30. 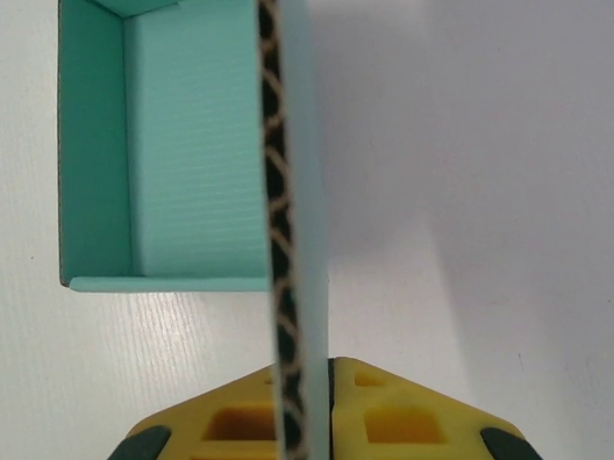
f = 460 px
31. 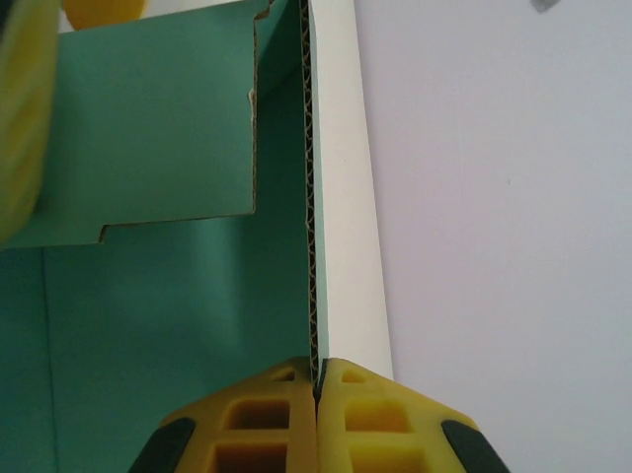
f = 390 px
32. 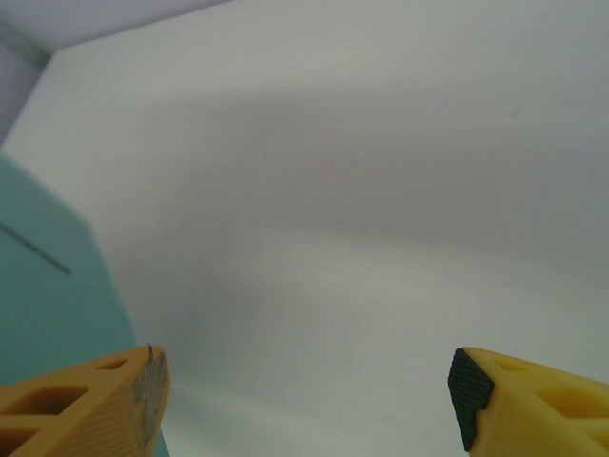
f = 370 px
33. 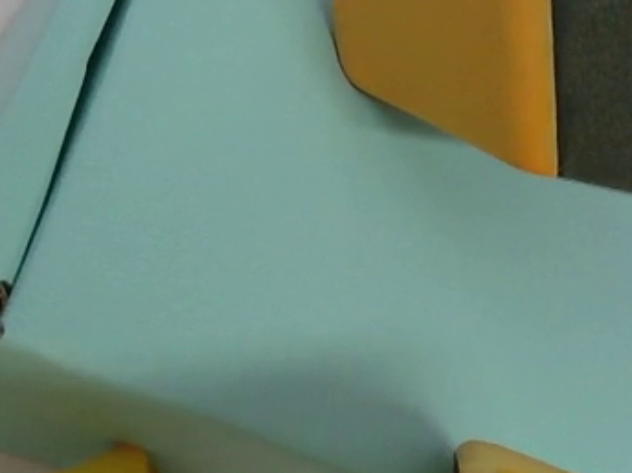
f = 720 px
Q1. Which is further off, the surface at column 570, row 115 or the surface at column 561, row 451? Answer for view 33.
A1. The surface at column 561, row 451.

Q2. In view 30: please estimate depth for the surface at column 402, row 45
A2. 23.8 cm.

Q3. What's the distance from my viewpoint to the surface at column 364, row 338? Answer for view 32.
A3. 26.8 cm.

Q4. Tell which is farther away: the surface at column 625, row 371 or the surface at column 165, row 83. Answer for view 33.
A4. The surface at column 625, row 371.

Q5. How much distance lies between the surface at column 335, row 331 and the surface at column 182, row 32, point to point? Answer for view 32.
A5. 50.0 cm.

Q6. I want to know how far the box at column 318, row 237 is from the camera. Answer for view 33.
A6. 9.8 cm.

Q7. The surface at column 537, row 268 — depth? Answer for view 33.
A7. 12.8 cm.

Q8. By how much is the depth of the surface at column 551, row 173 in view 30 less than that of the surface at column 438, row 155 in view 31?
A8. 27.2 cm.

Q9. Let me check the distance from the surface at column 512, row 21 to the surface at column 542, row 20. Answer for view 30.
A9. 1.5 cm.

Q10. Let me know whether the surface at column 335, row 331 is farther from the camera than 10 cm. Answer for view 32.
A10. Yes.

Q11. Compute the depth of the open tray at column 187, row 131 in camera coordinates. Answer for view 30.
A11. 21.8 cm.

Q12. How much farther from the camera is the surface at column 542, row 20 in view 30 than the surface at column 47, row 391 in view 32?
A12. 15.5 cm.

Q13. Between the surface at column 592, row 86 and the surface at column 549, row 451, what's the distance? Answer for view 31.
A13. 48.6 cm.

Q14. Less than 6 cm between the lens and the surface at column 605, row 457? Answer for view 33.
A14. No.

